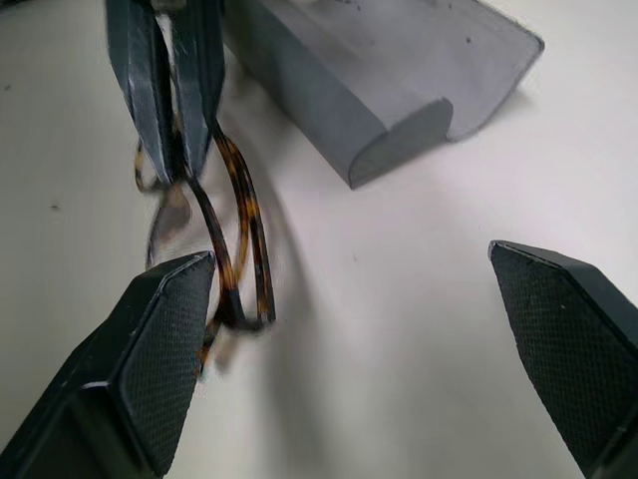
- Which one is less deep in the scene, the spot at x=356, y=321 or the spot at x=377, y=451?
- Between the spot at x=356, y=321 and the spot at x=377, y=451, the one more in the foreground is the spot at x=377, y=451.
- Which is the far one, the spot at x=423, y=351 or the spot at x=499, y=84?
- Ranking the spot at x=423, y=351 and the spot at x=499, y=84 by depth, the farther comes out as the spot at x=499, y=84.
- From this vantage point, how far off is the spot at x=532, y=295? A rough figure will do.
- The spot at x=532, y=295 lies at roughly 8 centimetres from the camera.
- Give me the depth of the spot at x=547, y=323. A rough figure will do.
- The estimated depth of the spot at x=547, y=323 from the camera is 8 centimetres.
